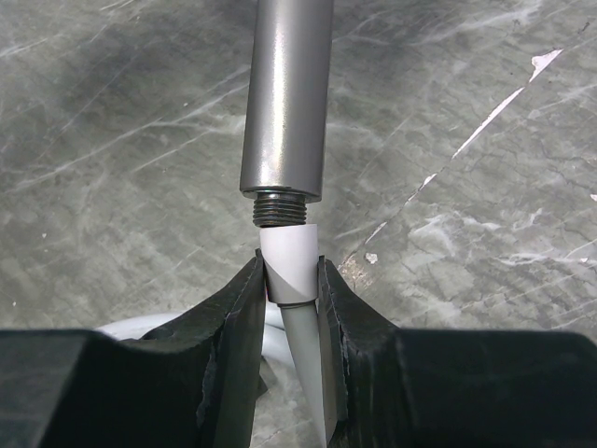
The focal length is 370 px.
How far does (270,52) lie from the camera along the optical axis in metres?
0.133

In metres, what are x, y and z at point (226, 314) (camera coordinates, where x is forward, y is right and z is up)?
(0.089, -0.019, -0.022)

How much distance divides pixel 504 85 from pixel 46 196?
305mm

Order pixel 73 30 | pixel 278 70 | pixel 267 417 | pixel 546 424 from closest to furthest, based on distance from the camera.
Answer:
pixel 546 424 → pixel 278 70 → pixel 267 417 → pixel 73 30

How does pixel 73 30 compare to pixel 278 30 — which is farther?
pixel 73 30

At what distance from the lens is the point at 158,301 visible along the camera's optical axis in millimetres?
210

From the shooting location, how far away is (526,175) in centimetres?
20.1

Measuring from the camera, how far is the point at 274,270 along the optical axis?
0.135 meters

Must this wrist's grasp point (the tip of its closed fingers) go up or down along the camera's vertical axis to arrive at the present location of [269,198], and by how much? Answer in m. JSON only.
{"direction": "up", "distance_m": 0.027}

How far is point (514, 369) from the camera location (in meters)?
0.032

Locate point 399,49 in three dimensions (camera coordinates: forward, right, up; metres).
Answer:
(0.241, 0.062, 0.114)

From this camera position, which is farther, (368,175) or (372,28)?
(372,28)

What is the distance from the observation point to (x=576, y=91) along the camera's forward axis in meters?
0.213

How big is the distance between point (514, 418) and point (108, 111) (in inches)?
11.72

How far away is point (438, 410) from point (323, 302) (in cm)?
7.7

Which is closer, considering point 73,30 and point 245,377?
point 245,377

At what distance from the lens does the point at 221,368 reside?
72 millimetres

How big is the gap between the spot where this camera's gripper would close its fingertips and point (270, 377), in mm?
73

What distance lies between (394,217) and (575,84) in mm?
135

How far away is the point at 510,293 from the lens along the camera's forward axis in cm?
18.3

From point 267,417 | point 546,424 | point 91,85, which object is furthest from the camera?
point 91,85

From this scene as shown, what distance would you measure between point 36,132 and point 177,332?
272 mm

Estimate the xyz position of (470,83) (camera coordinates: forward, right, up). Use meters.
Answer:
(0.225, 0.102, 0.086)

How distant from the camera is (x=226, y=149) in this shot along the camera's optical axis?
0.236m

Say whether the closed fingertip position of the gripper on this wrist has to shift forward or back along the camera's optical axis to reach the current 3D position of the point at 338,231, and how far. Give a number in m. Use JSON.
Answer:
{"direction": "forward", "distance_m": 0.058}

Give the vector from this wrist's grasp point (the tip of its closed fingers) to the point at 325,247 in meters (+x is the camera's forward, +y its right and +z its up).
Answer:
(0.056, 0.016, 0.004)

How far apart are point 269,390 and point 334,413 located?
13.0cm
